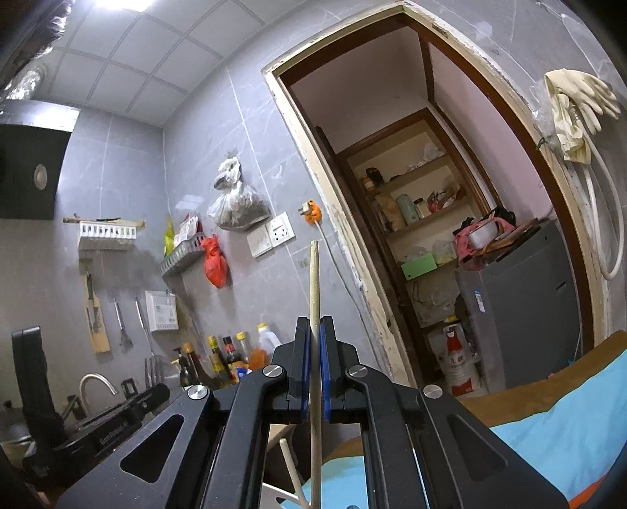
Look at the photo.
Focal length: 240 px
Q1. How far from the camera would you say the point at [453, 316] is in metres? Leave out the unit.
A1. 1.525

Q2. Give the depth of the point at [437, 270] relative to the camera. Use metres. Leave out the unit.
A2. 1.679

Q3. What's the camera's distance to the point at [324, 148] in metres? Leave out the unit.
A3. 0.844

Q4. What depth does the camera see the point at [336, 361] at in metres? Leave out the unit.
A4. 0.086

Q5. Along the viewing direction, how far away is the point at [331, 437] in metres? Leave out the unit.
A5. 0.677

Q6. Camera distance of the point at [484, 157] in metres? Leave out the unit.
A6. 1.194

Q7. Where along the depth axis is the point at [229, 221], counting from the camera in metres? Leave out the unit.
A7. 0.744

